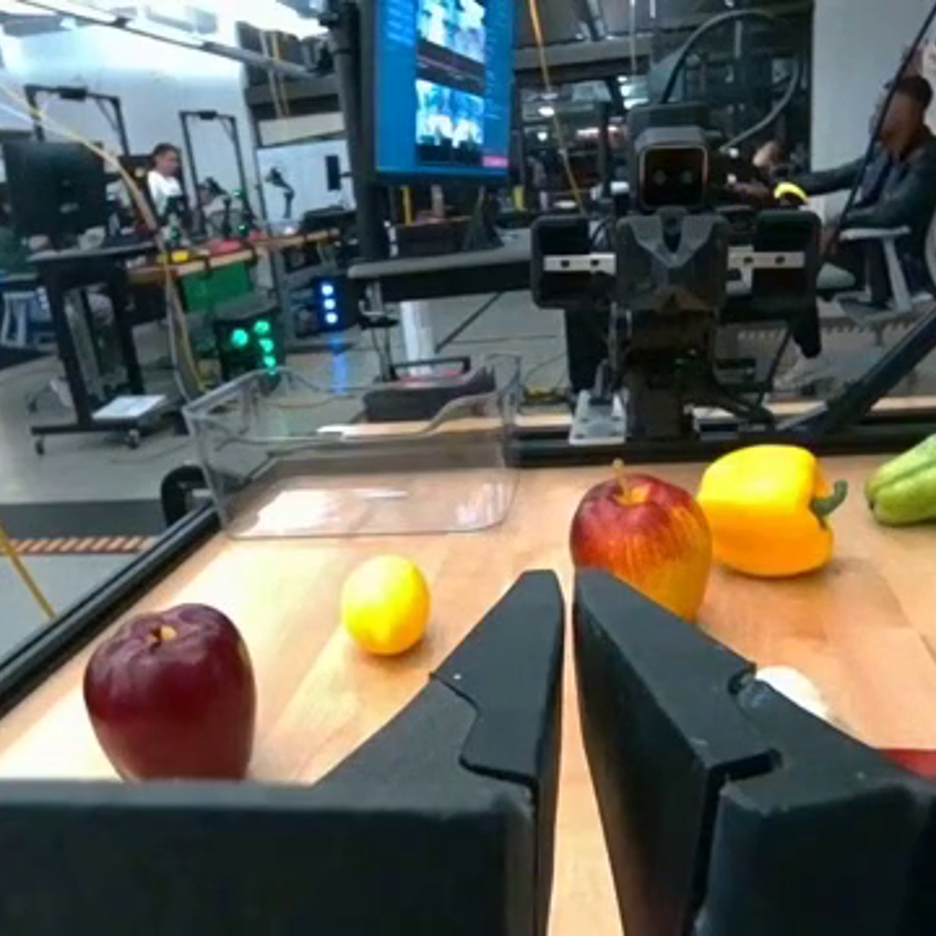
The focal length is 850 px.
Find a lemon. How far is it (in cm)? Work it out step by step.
Position in the image: (383, 599)
Opposite edges: (384, 557), (384, 653)
Apparent size = 653 − 557 = 96 px
Actual size ≈ 5.5 cm
Distance = focal length × actual size ÷ apparent size = 850 × 5.5 ÷ 96 = 48.7 cm
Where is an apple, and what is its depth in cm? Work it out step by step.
Position in the image: (167, 674)
Opposite edges: (84, 692), (253, 692)
Apparent size = 253 − 84 = 169 px
Actual size ≈ 6.8 cm
Distance = focal length × actual size ÷ apparent size = 850 × 6.8 ÷ 169 = 34.2 cm
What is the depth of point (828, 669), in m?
0.423
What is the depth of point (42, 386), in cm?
533.4
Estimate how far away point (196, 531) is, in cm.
66.3
